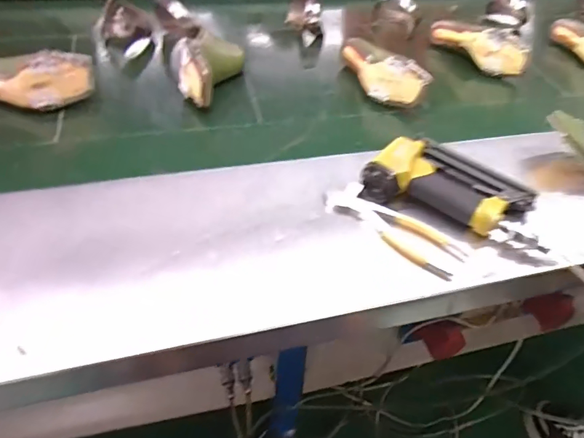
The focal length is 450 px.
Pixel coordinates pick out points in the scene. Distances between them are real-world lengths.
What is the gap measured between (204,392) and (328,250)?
0.681 m

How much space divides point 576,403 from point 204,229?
98.2 centimetres

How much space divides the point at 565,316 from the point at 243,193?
700mm

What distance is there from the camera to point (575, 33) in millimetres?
991

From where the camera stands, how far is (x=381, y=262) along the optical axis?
0.513 metres

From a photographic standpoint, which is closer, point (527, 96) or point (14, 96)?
point (14, 96)

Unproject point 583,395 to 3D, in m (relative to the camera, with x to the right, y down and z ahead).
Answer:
(0.654, 0.395, 0.981)

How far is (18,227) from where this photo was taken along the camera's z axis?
19.59 inches

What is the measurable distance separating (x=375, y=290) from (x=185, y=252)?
21.3cm

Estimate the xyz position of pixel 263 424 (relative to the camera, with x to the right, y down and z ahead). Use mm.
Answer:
(-54, 399, 882)

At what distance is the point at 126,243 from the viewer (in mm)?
502

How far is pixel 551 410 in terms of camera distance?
3.459 feet

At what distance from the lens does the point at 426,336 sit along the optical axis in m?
0.818

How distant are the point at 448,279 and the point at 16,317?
44.1 cm

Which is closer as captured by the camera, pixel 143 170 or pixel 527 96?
pixel 143 170

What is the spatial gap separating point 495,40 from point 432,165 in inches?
17.70

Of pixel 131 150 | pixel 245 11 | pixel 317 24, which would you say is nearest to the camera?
pixel 131 150

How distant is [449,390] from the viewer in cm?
100.1

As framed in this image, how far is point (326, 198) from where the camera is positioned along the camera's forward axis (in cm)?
57.7

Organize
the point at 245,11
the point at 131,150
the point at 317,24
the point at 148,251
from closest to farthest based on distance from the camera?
the point at 148,251
the point at 131,150
the point at 317,24
the point at 245,11

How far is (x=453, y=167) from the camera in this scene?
60.5cm

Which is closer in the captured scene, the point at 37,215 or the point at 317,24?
the point at 37,215

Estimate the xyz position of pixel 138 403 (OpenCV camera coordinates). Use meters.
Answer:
(-0.332, 0.401, 1.001)
